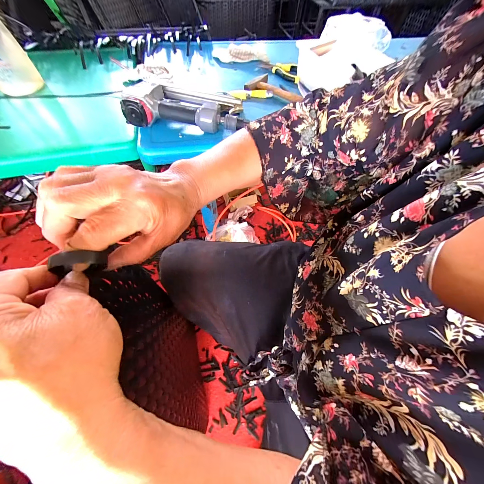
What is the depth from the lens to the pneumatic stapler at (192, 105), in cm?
48.0
